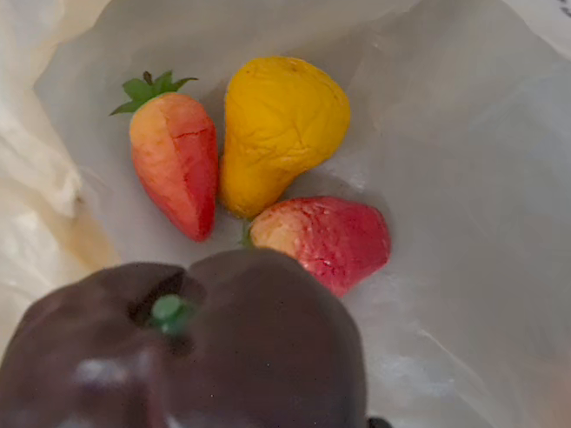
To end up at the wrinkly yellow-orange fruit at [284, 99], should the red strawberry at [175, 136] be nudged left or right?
Right.

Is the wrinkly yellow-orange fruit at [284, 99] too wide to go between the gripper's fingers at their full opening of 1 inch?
Yes.

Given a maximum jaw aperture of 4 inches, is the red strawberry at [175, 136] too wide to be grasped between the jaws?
No.

